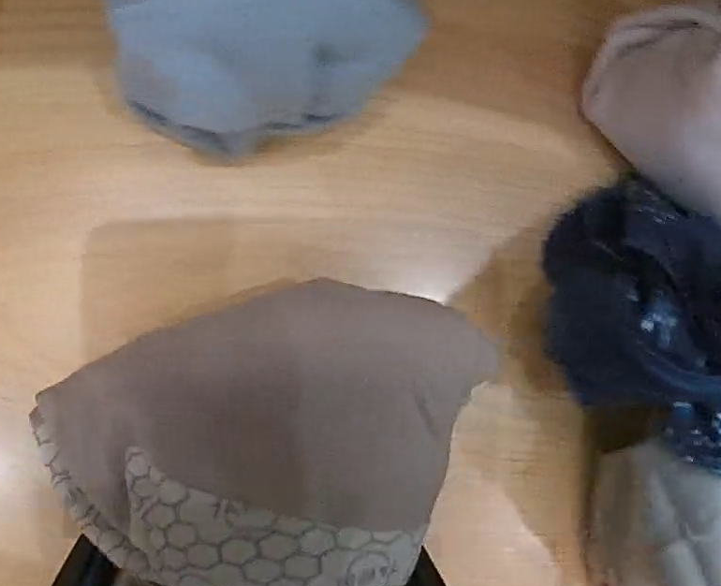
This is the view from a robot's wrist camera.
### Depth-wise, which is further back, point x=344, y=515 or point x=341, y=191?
Point x=341, y=191, it's more distant.

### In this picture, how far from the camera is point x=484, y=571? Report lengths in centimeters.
Depth: 13.8 cm.

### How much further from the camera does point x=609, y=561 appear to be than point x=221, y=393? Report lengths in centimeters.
Just about 3.0 cm.

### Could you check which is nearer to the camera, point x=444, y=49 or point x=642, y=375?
That's point x=642, y=375.

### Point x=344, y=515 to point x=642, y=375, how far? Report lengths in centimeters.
Just about 6.0 cm.

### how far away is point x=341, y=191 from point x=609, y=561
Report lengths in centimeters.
I get 10.9 cm.

